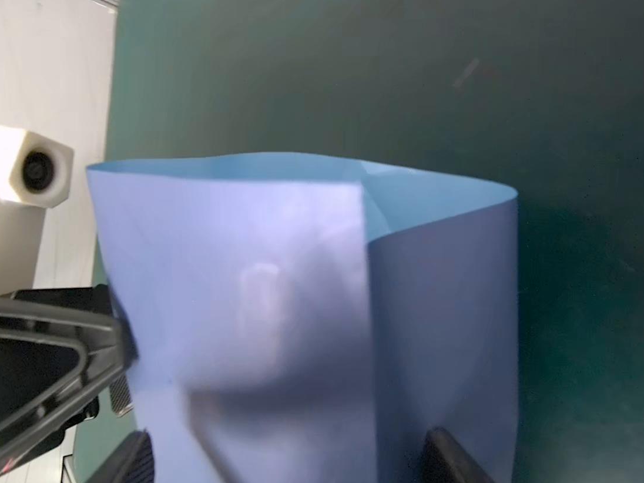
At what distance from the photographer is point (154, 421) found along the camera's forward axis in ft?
0.431

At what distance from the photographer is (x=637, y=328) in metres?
0.138

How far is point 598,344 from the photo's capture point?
5.70 inches

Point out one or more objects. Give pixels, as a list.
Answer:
- paper [282,284]

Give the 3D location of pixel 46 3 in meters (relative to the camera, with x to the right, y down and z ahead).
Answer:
(-0.425, -0.342, 0.553)

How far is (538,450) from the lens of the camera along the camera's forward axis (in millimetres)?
155

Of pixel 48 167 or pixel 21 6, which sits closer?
pixel 48 167

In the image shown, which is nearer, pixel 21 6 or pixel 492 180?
pixel 492 180

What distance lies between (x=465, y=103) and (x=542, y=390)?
113mm

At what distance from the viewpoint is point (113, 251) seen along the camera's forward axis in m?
0.127

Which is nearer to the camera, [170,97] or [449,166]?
[449,166]

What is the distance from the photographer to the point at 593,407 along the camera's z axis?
0.145 metres

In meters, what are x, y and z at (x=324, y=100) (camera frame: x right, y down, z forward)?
(0.001, -0.083, 0.245)

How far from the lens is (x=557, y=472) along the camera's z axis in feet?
0.496

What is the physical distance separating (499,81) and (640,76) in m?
0.046

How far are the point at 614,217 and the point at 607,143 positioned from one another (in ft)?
0.079

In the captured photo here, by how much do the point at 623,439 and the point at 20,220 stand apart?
259 millimetres

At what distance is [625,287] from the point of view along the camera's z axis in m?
0.140
